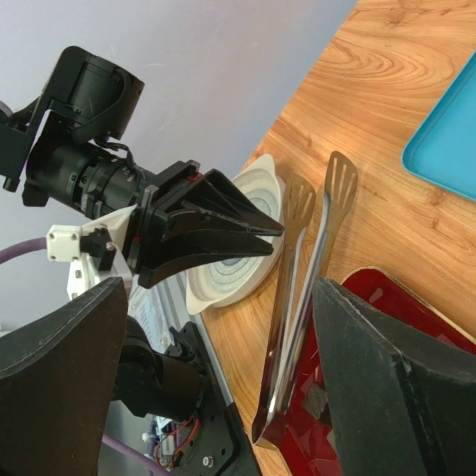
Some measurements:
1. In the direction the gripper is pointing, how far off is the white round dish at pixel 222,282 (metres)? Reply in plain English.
The forward distance from the fingertips along the approach axis to the white round dish at pixel 222,282 is 0.219 metres.
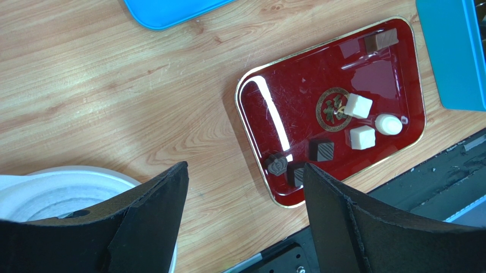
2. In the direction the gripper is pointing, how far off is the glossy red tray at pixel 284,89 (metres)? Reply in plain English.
The forward distance from the fingertips along the approach axis to the glossy red tray at pixel 284,89 is 0.144 metres.
